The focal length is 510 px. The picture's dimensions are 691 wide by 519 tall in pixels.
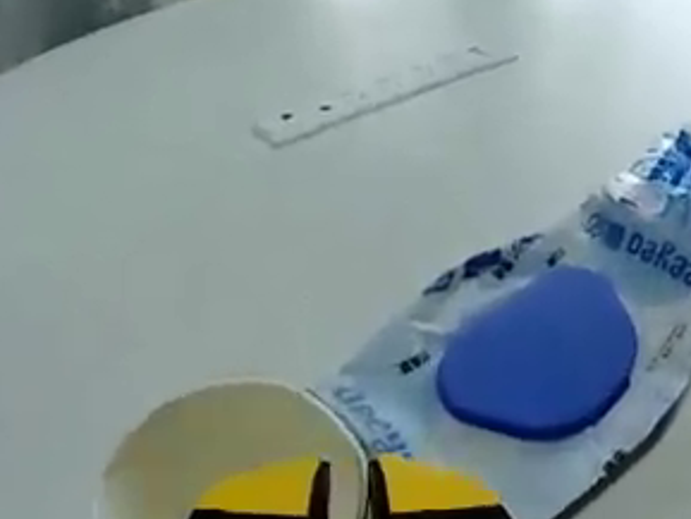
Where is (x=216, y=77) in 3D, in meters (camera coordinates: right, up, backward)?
(-0.136, 0.189, -0.494)

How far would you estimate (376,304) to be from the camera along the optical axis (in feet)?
0.849

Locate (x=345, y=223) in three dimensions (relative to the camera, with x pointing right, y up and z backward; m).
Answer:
(0.000, 0.022, -0.307)

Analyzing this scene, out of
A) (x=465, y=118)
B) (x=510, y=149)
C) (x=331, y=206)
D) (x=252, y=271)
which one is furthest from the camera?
(x=465, y=118)

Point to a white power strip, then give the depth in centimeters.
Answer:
(386, 92), 43.1 centimeters

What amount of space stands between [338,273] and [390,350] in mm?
69

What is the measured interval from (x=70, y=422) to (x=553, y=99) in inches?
17.13

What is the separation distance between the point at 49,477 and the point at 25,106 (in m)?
0.519

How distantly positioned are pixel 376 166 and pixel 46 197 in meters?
0.271

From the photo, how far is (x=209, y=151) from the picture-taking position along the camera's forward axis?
0.385m

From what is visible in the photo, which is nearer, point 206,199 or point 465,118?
point 206,199

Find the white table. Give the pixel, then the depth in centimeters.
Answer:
(170, 218), 32.5 centimeters

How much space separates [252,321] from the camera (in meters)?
0.256

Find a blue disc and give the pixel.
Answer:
(539, 350)

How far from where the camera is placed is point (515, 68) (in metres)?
0.456

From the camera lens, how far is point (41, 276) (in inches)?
11.60

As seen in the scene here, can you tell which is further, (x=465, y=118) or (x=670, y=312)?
(x=465, y=118)

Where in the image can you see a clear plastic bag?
(646, 252)

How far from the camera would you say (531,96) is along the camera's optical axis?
1.352 feet

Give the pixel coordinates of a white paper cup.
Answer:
(197, 458)

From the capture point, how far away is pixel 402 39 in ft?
1.736

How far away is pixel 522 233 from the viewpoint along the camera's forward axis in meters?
0.286
